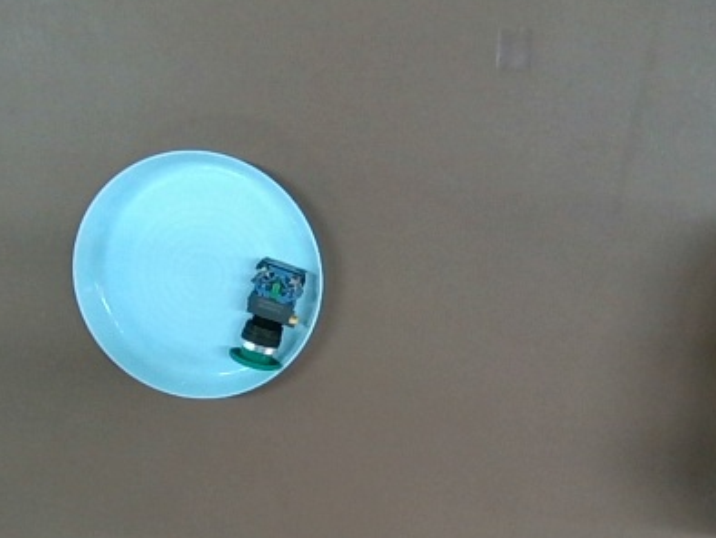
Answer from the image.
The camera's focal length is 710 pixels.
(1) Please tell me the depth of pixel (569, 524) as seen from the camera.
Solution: 54.7 centimeters
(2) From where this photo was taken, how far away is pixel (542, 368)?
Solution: 53.0 centimeters
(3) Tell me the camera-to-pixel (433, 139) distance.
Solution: 51.0 centimeters
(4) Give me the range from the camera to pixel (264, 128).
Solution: 51.5 centimeters
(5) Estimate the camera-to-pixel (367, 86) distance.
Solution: 50.7 centimeters
